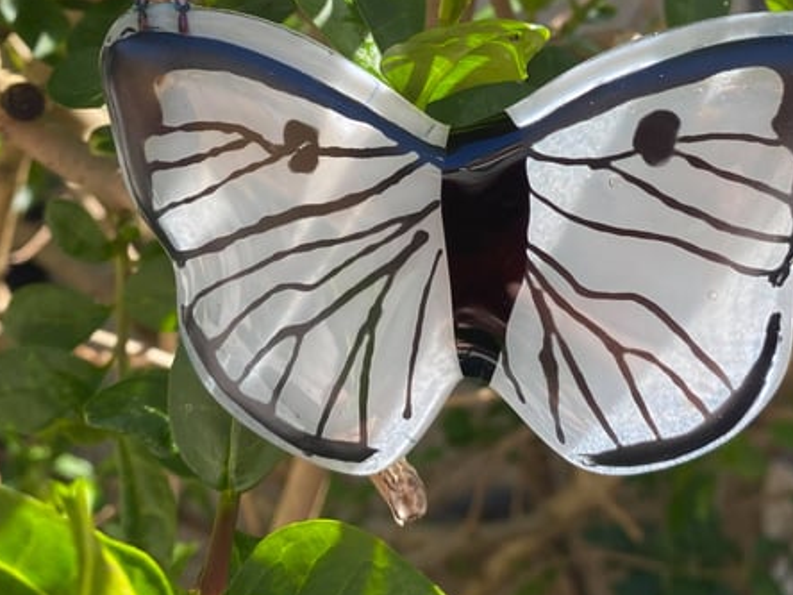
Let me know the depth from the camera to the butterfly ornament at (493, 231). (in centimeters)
26.1 cm.

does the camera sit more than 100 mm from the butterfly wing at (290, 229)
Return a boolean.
True

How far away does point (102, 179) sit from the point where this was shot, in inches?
13.9 in.

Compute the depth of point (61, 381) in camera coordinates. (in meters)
0.338 m.

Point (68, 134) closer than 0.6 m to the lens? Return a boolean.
True

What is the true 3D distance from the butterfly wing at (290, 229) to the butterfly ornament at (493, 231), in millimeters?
29 mm.

